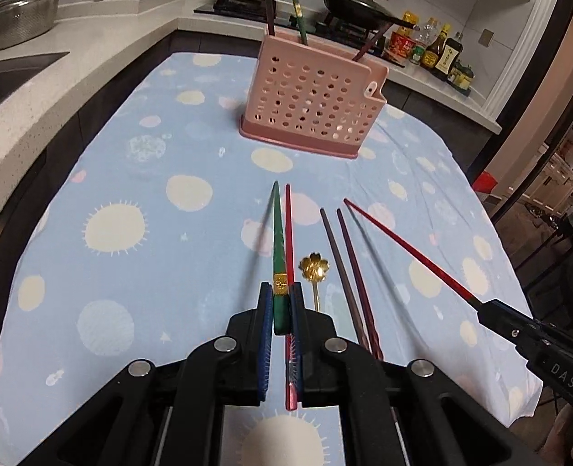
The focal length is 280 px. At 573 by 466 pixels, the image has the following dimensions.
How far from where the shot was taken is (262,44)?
0.890ft

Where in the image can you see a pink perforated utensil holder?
[312, 101]

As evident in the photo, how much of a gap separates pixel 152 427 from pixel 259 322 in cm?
5.1

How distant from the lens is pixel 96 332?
0.167 m

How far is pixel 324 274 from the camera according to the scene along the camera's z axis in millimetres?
256

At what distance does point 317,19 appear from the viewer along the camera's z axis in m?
1.025

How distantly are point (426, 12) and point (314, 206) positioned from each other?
4.772ft

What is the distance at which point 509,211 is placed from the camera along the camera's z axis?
2302mm

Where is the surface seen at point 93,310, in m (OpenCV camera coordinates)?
(-0.150, 0.063, 0.176)

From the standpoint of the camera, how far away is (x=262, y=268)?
250 millimetres

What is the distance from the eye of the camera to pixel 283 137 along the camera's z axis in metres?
0.370

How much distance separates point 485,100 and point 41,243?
4.996 feet

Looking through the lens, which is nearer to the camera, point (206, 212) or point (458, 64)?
point (206, 212)

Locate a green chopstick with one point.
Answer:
[278, 240]

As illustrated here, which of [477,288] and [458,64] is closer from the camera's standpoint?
[477,288]

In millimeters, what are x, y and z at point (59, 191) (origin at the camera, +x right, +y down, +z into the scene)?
(-240, -40, 223)

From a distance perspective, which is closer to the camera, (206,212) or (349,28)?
(206,212)

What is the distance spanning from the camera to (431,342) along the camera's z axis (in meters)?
0.247

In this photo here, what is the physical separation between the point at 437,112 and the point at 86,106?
1.071 meters
